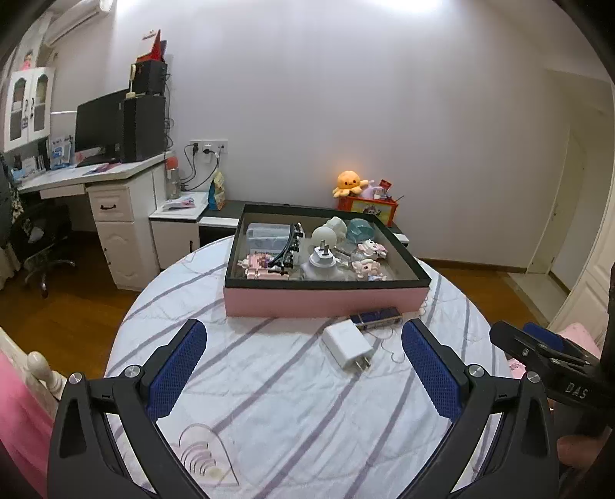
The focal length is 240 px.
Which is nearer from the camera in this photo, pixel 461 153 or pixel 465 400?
pixel 465 400

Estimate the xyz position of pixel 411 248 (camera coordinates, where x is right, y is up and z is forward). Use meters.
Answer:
(0.879, 0.036, 1.762)

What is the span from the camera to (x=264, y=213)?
457 mm

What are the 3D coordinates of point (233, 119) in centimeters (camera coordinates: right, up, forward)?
(-41.0, 79.4, 121.0)

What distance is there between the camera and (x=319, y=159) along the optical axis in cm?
138.1

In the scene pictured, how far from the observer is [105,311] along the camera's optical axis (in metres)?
0.980

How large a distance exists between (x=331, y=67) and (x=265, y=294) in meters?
1.405

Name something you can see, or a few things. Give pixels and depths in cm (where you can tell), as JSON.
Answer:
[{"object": "tray", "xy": [325, 302], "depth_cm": 28.9}, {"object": "pale ball", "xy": [324, 234]}, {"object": "round plug adapter", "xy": [322, 260], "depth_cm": 32.0}, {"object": "clear case", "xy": [267, 233]}]

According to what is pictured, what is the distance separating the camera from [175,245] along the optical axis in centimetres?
119.6

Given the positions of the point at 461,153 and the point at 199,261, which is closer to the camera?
the point at 199,261

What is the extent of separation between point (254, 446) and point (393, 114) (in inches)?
63.73

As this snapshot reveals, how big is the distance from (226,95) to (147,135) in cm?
51.1

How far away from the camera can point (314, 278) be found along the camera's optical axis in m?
0.325

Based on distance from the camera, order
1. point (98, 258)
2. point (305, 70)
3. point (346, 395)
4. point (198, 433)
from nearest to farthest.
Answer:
point (198, 433), point (346, 395), point (305, 70), point (98, 258)

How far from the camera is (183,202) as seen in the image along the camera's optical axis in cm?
117.8

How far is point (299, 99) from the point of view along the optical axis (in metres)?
1.176

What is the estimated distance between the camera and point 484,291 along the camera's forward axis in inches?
64.46

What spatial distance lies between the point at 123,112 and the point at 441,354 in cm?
143.9
